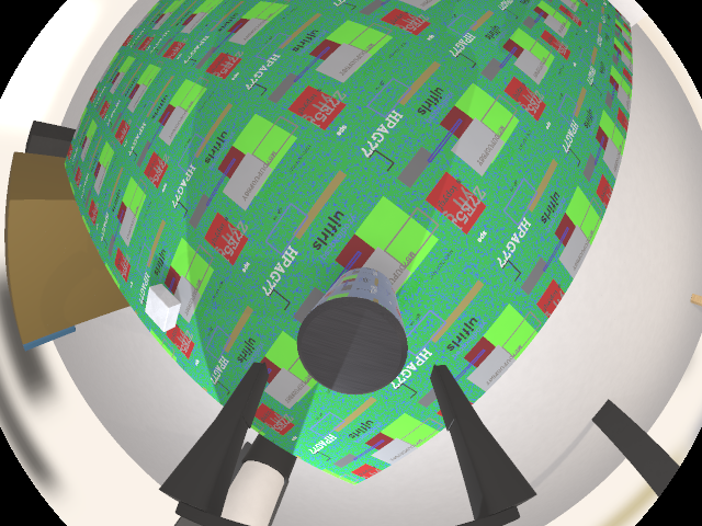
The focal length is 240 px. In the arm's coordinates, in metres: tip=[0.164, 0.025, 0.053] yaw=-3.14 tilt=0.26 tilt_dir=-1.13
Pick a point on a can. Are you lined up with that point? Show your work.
Can: at (354, 334)
Going straight down, the gripper lands at: (352, 359)
Gap right in the picture ≈ 0.001 m
Gap up in the picture ≈ 0.016 m
Picture right, in the arm's axes = (cos(yaw), sin(yaw)) = (cos(-3.14), sin(-3.14)) = (-1.000, -0.002)
Picture up, in the arm's axes = (-sin(yaw), cos(yaw)) = (0.002, -1.000)
Move = gap right * picture right + gap up * picture up = 0.001 * (-1.000, -0.002) + 0.016 * (0.002, -1.000) = (-0.001, -0.016) m
Target = tip + move = (0.164, 0.025) + (-0.001, -0.016) = (0.163, 0.009) m
Distance to move = sqrt((-0.001)^2 + (-0.016)^2) = 0.016 m
Lined up (within 0.02 m)? 0.016 < 0.02, so yes
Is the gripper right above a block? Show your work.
Block: at (162, 307)
Going straight down, the gripper lands at: (352, 359)
Gap right in the picture ≈ -0.272 m
Gap up in the picture ≈ -0.025 m, after correcting for the viewing angle (in raw pixels, the point is above the landing spot)
Picture right, in the arm's axes = (cos(yaw), sin(yaw)) = (cos(-3.14), sin(-3.14)) = (-1.000, -0.002)
Picture up, in the arm's axes = (-sin(yaw), cos(yaw)) = (0.002, -1.000)
Move = gap right * picture right + gap up * picture up = -0.272 * (-1.000, -0.002) + (-0.025) * (0.002, -1.000) = (0.272, 0.026) m
Target = tip + move = (0.164, 0.025) + (0.272, 0.026) = (0.436, 0.051) m
Distance to move = sqrt(0.272^2 + 0.026^2) = 0.273 m
Lined up (within 0.02 m)? 0.273 >= 0.02, so no
